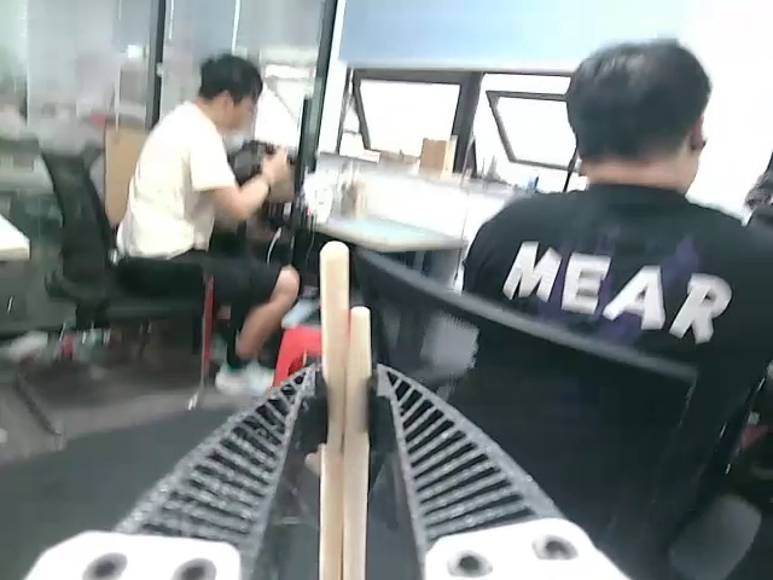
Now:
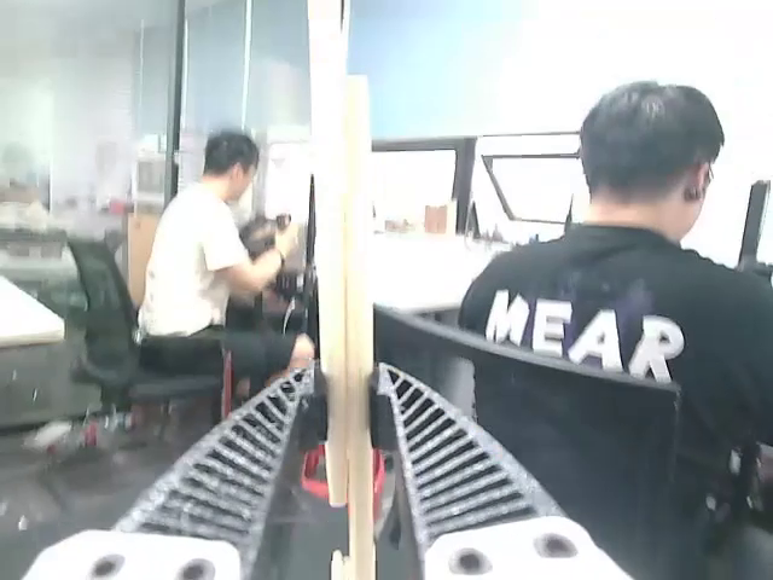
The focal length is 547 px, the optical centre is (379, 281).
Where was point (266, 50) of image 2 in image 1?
out of view
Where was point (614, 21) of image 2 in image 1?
out of view
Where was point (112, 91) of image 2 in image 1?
out of view
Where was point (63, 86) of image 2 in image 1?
out of view
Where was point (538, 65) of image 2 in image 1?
out of view
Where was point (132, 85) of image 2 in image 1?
out of view
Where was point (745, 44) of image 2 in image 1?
out of view
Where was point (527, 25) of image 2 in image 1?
out of view
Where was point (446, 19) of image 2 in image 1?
out of view
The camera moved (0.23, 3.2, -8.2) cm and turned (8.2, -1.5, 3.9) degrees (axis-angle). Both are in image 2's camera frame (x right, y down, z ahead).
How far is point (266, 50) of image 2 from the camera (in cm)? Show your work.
Same point in image 1: out of view, so can't triangulate
Depth ~ 311.7 cm
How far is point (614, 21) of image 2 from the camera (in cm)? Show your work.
Same point in image 1: out of view, so can't triangulate
Depth ~ 232.0 cm
